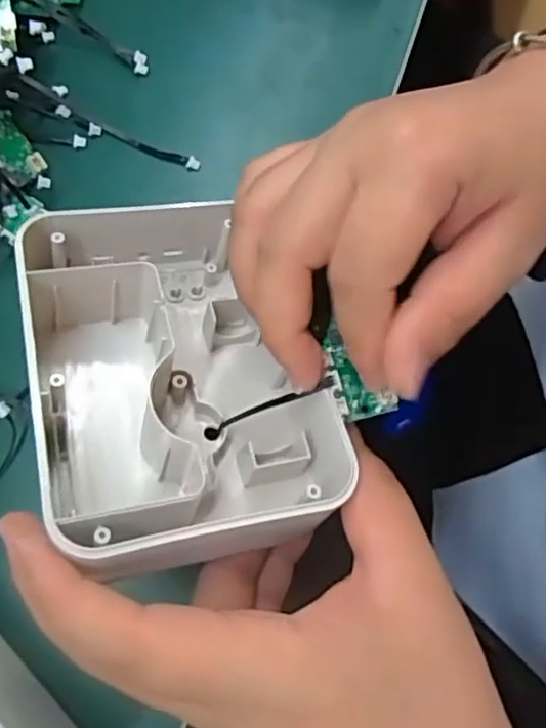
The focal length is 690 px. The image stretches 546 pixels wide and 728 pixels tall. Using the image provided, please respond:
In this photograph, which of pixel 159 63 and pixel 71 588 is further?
pixel 159 63

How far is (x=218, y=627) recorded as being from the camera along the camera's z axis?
0.196 meters

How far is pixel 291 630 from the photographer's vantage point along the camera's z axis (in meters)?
0.201

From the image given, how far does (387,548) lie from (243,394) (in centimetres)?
7.6

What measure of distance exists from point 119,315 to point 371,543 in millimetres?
130

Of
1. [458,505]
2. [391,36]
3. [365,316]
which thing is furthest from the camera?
[458,505]

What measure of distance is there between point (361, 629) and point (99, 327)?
0.146 meters

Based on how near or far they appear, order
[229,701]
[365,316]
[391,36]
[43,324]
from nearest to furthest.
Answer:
[229,701]
[365,316]
[43,324]
[391,36]

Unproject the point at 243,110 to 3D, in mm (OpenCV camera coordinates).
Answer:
(-14, -120, 315)

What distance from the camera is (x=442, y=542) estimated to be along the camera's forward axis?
15.62 inches

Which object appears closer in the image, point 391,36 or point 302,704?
point 302,704

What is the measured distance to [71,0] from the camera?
313 millimetres

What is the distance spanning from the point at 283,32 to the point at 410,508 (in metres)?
0.226

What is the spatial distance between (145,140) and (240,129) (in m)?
0.044

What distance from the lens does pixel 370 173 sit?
0.203 meters

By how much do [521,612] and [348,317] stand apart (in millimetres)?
239

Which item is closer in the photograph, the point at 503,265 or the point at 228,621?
the point at 228,621

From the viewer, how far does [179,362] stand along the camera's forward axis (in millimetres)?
276

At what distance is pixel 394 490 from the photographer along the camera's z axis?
0.237 metres

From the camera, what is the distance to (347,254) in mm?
208

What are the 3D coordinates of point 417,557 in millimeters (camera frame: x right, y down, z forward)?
(46, 61, 226)

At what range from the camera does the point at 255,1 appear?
0.318 meters

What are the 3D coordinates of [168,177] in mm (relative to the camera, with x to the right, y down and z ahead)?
(-48, -87, 311)
